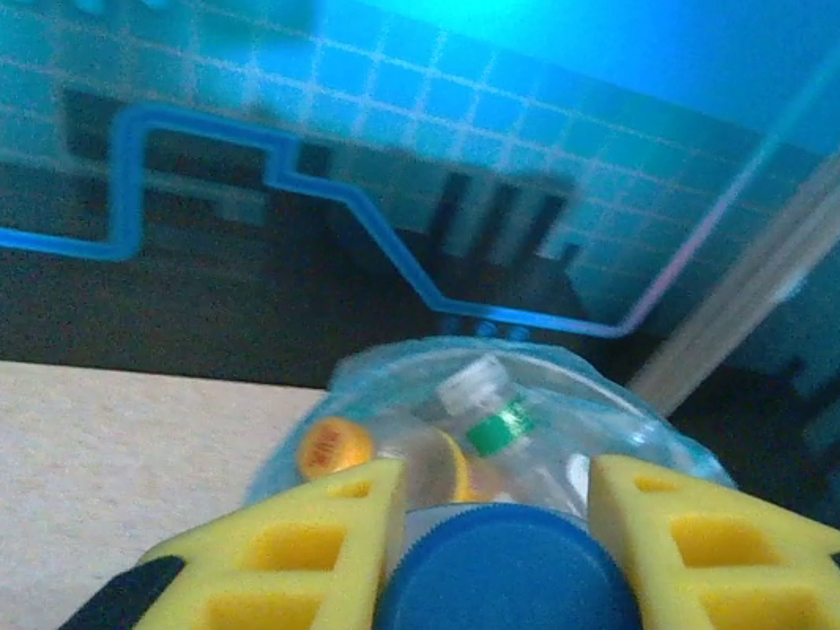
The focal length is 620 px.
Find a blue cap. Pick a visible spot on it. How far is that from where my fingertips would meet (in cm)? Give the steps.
Where the fingertips would meet: pixel (503, 487), depth ≈ 9.3 cm
Blue cap: pixel (503, 566), depth ≈ 6.3 cm
Ahead = object depth − fingertip depth = 6.3 − 9.3 = -3.0 cm
Right of the fingertips ≈ 0.0 cm
Down from the fingertips ≈ -0.3 cm
Distance = √(ahead² + right² + down²) = √((-3.0)² + 0.0² + (-0.3)²) = 3.0 cm
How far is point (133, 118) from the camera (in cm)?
41.4
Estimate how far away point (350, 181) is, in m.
0.477
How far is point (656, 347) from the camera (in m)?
0.684
